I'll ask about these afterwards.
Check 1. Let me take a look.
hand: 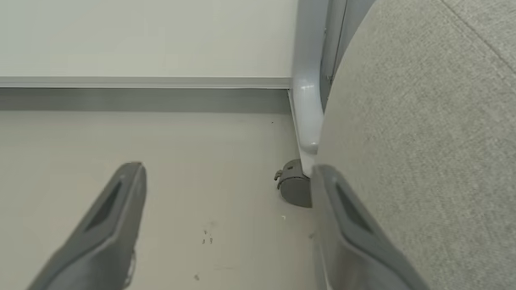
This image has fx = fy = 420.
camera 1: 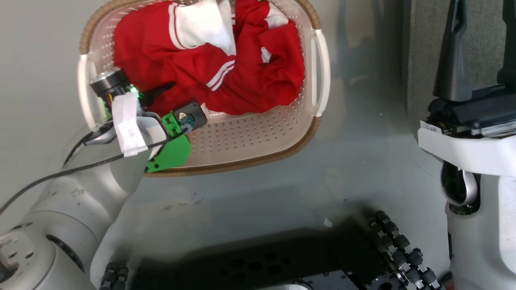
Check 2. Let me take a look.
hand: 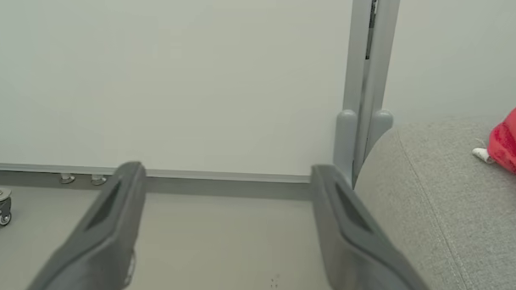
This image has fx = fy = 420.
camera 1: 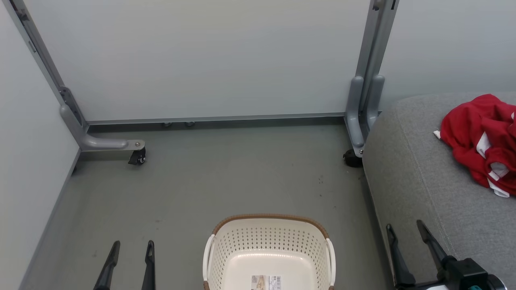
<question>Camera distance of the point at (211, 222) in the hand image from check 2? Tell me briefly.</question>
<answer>Estimated at 35.4 in.</answer>
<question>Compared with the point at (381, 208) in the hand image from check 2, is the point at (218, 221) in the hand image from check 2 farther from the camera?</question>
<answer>yes</answer>
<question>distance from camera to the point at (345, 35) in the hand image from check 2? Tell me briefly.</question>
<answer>Looks like 30.9 in.</answer>
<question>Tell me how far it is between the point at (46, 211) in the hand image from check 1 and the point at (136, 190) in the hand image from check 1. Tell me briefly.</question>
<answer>Around 19.5 in.</answer>
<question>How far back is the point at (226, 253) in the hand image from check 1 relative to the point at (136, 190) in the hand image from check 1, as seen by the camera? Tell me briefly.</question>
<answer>Depth difference is 15.2 in.</answer>
